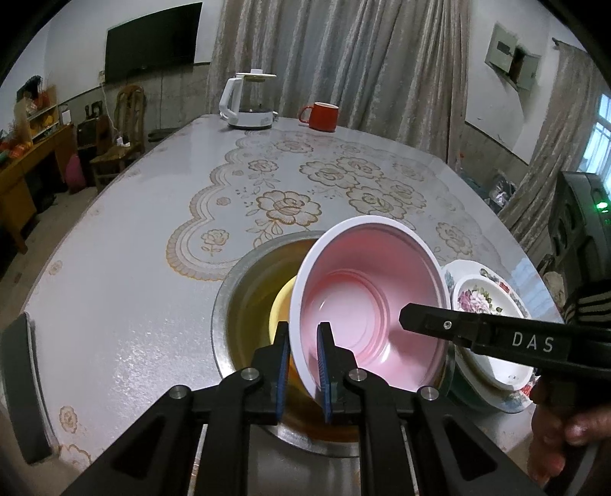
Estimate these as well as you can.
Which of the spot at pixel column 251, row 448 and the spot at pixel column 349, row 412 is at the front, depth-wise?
The spot at pixel column 349, row 412.
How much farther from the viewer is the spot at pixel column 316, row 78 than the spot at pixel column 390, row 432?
127.1 cm.
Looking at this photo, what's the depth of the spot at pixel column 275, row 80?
135.6 cm.
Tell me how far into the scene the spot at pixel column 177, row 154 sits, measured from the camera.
40.5 cm.
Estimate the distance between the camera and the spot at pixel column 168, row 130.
154.0 cm.
